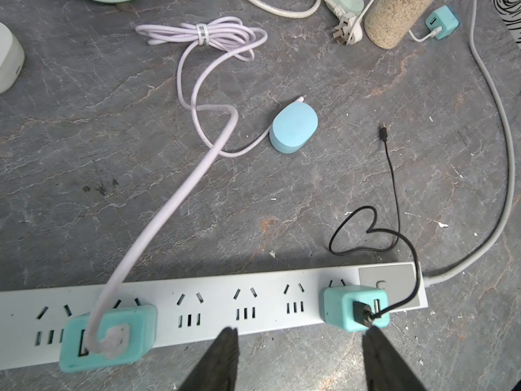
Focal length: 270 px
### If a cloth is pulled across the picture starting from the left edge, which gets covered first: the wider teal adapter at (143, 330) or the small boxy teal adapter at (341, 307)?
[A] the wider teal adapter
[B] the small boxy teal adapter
[A] the wider teal adapter

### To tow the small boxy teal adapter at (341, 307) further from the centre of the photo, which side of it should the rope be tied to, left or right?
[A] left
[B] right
[B] right

